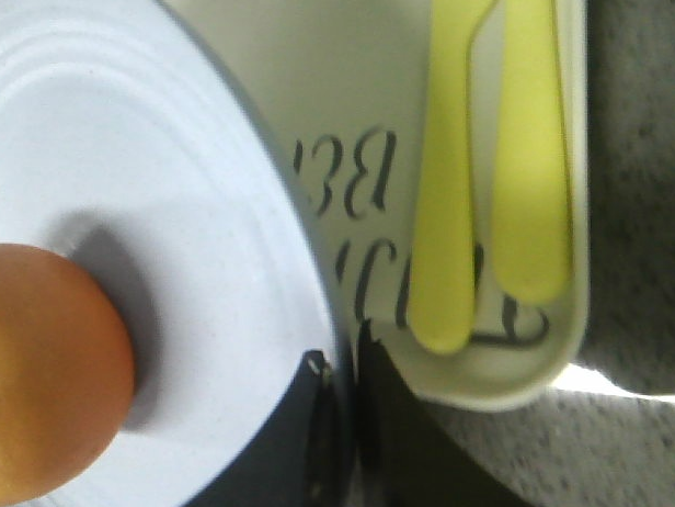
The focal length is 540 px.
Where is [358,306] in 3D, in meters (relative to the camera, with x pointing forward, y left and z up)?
(0.203, -0.008, -0.020)

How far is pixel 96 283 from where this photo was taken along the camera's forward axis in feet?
0.562

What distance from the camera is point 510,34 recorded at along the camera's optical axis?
160mm

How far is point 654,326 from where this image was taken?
152 millimetres

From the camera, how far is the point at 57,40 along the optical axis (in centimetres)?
15.9

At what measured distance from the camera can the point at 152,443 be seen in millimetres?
184

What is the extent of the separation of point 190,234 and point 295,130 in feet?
0.242

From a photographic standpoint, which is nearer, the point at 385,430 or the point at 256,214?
the point at 385,430

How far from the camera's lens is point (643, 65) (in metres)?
0.148

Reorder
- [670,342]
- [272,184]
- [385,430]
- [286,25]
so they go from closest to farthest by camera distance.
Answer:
[385,430]
[272,184]
[670,342]
[286,25]

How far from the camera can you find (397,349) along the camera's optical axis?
0.627ft

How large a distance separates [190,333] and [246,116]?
0.236 feet

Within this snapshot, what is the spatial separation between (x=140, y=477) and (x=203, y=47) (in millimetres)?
146

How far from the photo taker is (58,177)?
183mm

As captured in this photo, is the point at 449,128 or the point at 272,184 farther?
the point at 449,128

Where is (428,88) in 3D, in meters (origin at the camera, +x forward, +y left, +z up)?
(0.177, -0.030, 0.054)

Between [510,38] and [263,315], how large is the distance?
0.108m

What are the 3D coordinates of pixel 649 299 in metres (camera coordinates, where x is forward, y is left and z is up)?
(0.152, -0.087, -0.013)

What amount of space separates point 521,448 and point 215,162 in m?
0.128

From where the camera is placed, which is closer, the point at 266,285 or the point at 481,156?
the point at 266,285

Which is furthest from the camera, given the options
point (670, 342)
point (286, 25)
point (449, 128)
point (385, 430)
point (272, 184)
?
point (286, 25)

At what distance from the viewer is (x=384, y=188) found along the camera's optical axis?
192mm

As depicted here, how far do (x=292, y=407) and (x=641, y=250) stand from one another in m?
0.115
